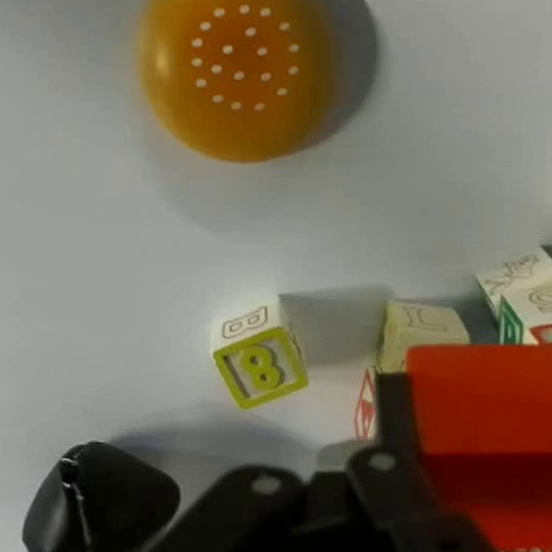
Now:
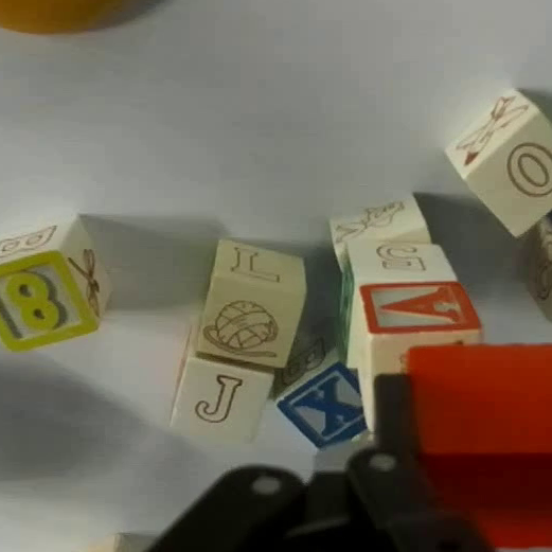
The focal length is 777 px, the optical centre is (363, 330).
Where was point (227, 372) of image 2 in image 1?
hidden
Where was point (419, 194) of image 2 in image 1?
[547, 247]
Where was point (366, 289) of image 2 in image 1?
[535, 331]
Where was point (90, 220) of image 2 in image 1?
[286, 298]
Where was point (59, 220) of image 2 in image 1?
[267, 301]
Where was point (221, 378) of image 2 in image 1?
hidden
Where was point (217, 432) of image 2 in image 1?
hidden
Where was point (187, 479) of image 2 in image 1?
hidden
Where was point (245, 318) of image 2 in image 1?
hidden
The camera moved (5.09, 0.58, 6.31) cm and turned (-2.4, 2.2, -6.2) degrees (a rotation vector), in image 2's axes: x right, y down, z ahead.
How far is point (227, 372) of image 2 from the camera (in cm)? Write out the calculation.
Same point in image 1: hidden, so can't triangulate
Estimated depth ≈ 26.8 cm
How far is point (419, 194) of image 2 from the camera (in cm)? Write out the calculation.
Same point in image 1: (547, 247)
Lens distortion: small
With the camera's turn undone = (547, 247) rotated by (2.4, -2.2, 6.2) degrees = (526, 234)
Shift in x = 526 − 419 = 107 px
Pixels from centre = 526 − 363 = 163 px
Depth = (focal length × move right − pixels from centre × move ahead) ÷ shift = (777 × 5.09 − 163 × 6.31) ÷ 107 = (3954.93 − 1028.53) ÷ 107 = 2926.4 ÷ 107 = 27.3 cm
